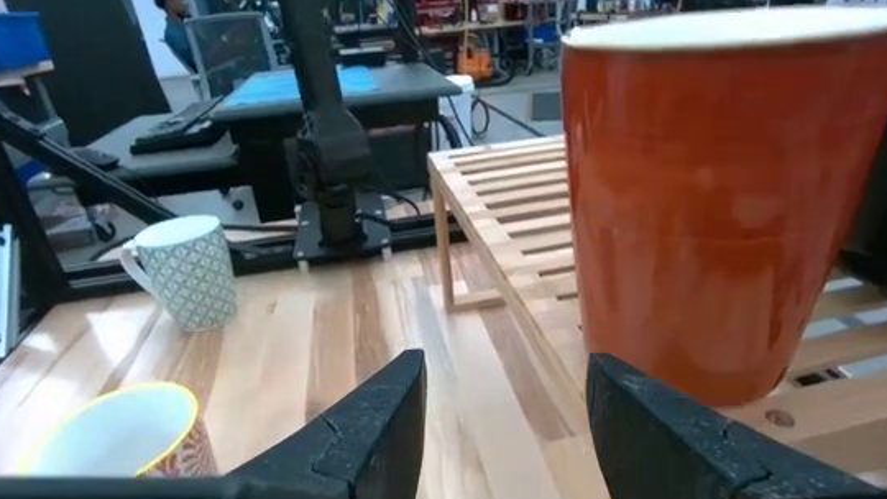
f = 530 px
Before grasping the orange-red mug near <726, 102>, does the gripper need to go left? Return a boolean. False
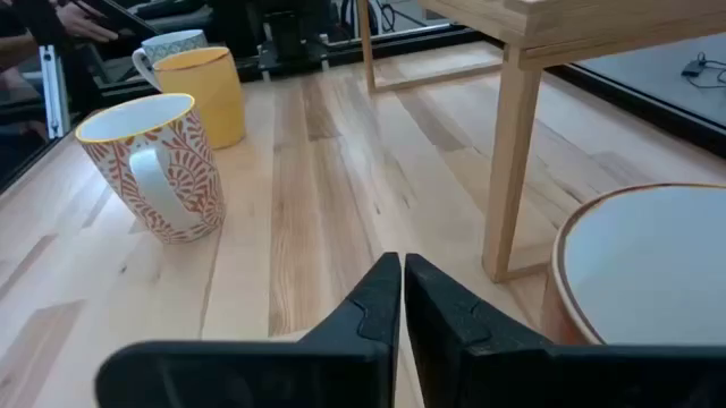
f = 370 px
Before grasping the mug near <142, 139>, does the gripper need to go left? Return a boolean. True
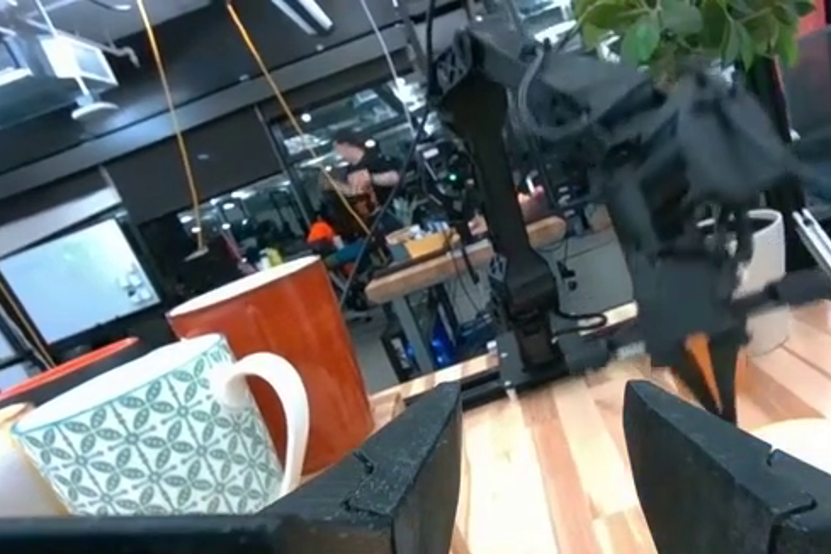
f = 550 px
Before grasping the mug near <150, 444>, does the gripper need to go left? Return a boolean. True
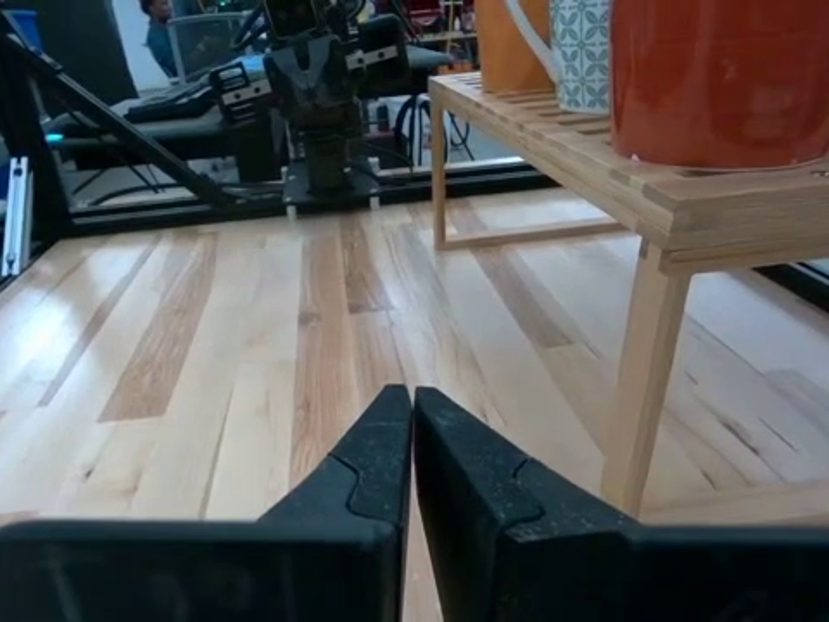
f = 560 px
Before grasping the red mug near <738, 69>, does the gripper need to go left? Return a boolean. False
